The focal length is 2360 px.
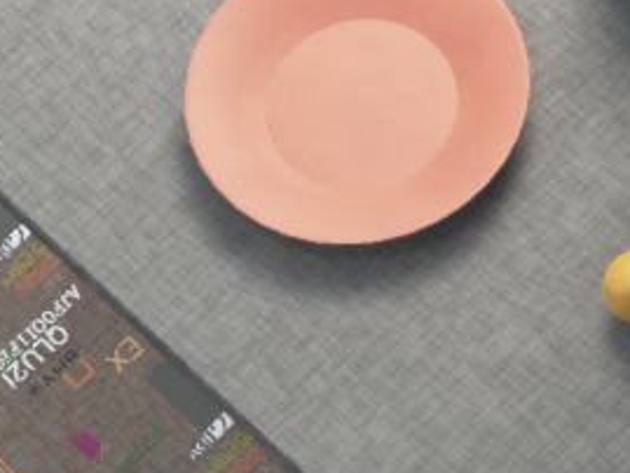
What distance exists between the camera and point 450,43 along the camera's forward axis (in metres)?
1.292

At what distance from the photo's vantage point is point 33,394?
1.969 m

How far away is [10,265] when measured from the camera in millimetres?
2023

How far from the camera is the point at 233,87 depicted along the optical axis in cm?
129.5

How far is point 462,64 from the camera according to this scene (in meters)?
1.285

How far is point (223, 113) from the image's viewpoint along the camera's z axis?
128.6cm

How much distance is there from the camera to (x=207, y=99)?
128.6 cm
